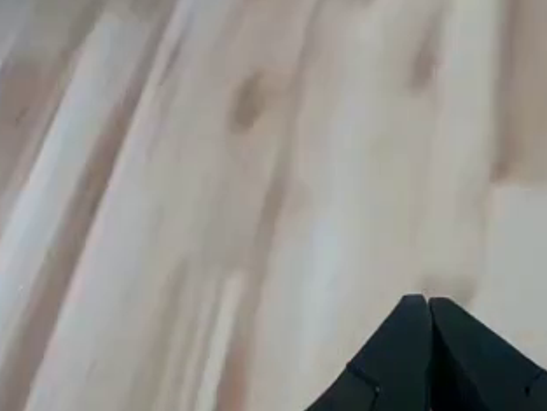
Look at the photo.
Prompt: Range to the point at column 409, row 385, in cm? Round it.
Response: Roughly 7 cm from the viewpoint.

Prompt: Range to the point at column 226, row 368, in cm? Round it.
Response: Roughly 30 cm from the viewpoint.

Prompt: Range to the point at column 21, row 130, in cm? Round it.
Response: Roughly 36 cm from the viewpoint.

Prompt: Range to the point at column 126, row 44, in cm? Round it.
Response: Roughly 39 cm from the viewpoint.

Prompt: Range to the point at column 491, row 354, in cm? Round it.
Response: Roughly 7 cm from the viewpoint.

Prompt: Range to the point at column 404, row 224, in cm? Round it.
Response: Roughly 33 cm from the viewpoint.

